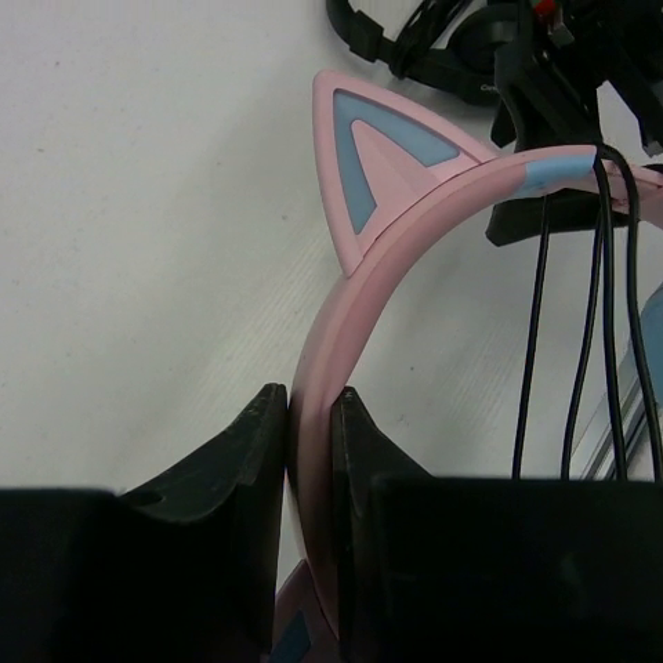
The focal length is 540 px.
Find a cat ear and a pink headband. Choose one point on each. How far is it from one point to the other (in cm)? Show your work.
Cat ear: pixel (386, 151), depth ≈ 14.0 cm
Pink headband: pixel (419, 200), depth ≈ 13.9 cm
Gap in the image plane ≈ 1.6 cm
Depth gap = 14.0 - 13.9 = 0.1 cm
Straight-line distance = sqrt(gap in the image plane^2 + depth gap^2) = sqrt(1.6^2 + 0.1^2) = 1.6 cm
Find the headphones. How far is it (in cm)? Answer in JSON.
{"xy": [404, 176], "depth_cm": 14.0}
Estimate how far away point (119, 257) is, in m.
0.379
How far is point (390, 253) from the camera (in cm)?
13.2
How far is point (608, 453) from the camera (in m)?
0.383
